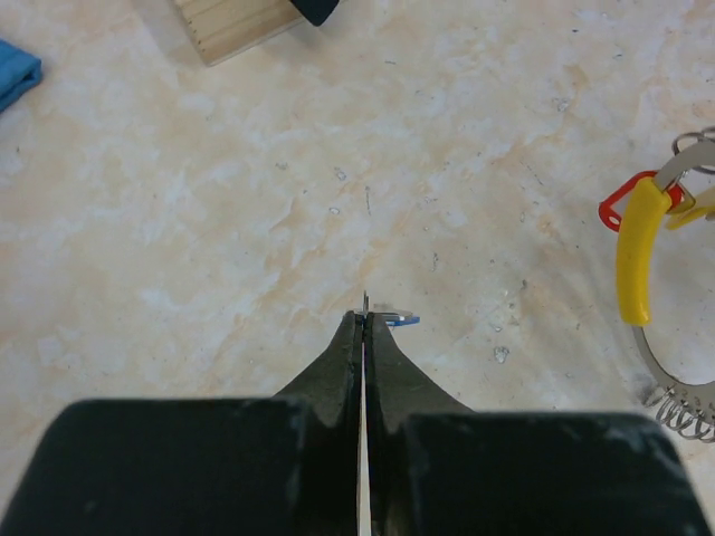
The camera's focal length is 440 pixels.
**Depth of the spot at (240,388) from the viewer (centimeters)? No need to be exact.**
24

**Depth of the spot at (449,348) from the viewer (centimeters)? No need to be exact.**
25

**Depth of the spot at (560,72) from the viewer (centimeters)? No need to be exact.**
29

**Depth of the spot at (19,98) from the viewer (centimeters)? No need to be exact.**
30

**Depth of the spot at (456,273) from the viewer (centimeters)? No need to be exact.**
26

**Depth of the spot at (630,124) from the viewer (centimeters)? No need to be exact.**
28

